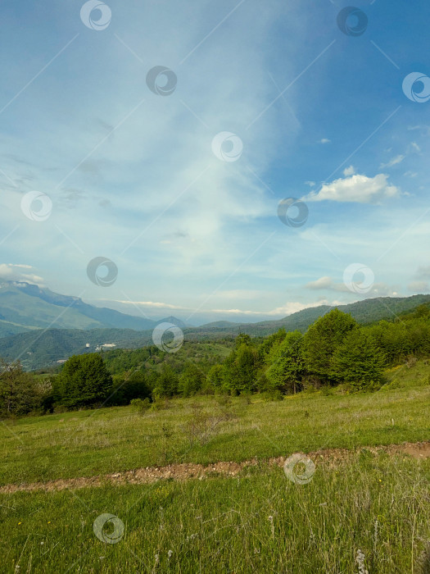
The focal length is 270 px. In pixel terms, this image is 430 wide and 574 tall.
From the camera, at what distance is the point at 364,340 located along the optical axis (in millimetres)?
45000

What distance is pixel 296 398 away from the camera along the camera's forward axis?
148ft

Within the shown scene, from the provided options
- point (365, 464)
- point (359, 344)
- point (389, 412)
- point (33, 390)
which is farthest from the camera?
point (33, 390)

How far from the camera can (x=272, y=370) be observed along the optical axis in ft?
200

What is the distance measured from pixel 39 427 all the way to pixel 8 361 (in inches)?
1410

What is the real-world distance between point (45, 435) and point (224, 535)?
25666mm

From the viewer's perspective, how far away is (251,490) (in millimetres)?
6672

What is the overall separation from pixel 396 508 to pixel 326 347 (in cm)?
5359

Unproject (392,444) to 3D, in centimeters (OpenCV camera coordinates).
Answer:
(708, 628, 1069)

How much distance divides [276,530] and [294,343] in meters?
59.7

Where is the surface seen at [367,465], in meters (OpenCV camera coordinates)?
(4.49, 5.25, 7.91)

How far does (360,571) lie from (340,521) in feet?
4.06

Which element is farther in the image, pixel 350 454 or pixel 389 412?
pixel 389 412

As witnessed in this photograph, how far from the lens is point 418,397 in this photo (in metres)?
22.7

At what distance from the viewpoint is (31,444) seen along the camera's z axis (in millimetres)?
19391

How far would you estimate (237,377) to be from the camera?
73.7 metres

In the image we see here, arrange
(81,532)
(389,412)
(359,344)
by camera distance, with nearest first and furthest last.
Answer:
(81,532), (389,412), (359,344)

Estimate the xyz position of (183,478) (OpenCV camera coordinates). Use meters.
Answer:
(-1.17, 6.98, 9.80)

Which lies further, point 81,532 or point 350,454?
point 350,454

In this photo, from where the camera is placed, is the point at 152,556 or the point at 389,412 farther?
the point at 389,412

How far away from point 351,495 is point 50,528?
6023 millimetres

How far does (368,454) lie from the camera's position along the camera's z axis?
9508mm

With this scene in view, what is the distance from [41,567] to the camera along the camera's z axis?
403cm
